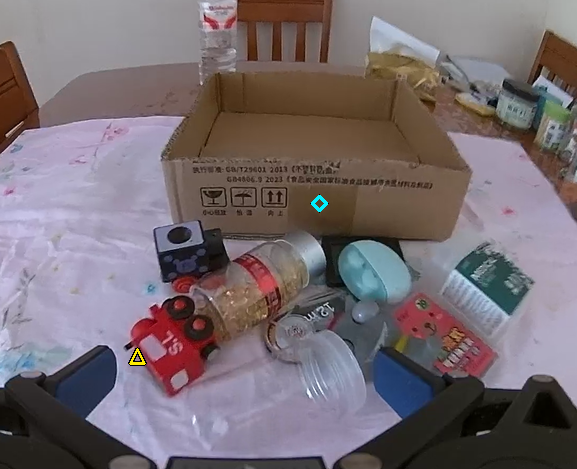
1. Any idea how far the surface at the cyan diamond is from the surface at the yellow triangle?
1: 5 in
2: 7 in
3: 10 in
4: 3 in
2
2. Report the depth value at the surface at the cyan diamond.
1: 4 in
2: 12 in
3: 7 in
2
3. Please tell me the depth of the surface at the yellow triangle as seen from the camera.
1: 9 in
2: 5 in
1
